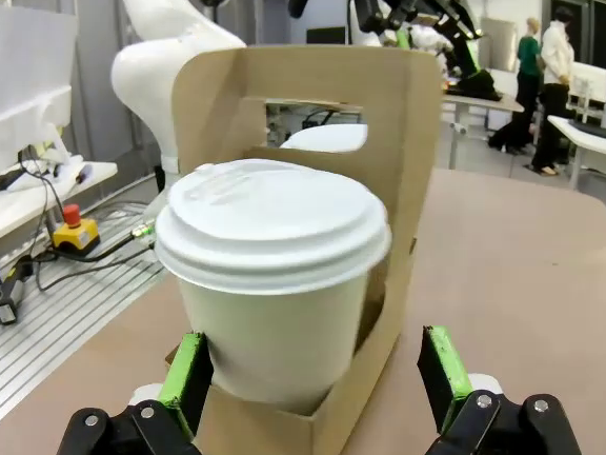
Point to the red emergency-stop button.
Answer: x=72, y=218
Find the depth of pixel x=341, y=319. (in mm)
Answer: 138 millimetres
